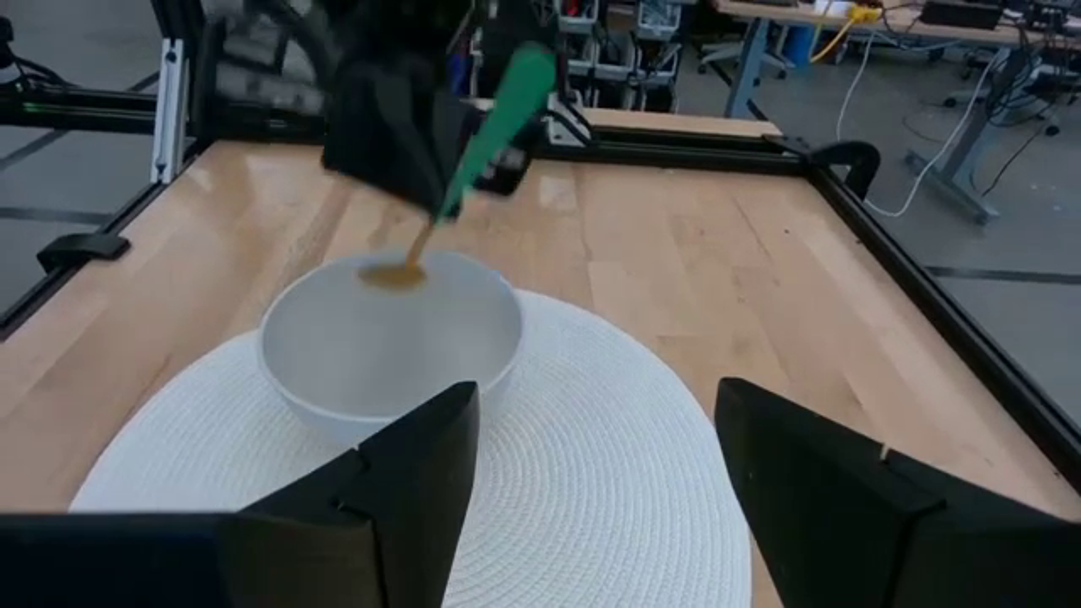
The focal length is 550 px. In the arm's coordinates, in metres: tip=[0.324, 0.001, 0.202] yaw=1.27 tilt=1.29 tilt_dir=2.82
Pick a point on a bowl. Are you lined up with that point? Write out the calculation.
Bowl: pixel (389, 345)
Where the gripper would land, going straight down: below the picture
Offset right in the picture ≈ -0.103 m
Offset up in the picture ≈ 0.201 m
Picture right, in the arm's axes = (cos(yaw), sin(yaw)) = (cos(1.27), sin(1.27)) = (0.296, 0.955)
Picture up, in the arm's axes = (-sin(yaw), cos(yaw)) = (-0.955, 0.296)
Move = offset right × picture right + offset up × picture up = -0.103 × (0.296, 0.955) + 0.201 × (-0.955, 0.296) = (-0.222, -0.039) m
Target = tip + move = (0.324, 0.001) + (-0.222, -0.039) = (0.102, -0.038) m
Distance to move = √((-0.222)² + (-0.039)²) = 0.225 m
Lined up (within 0.02 m)? 0.225 ≥ 0.02, so no
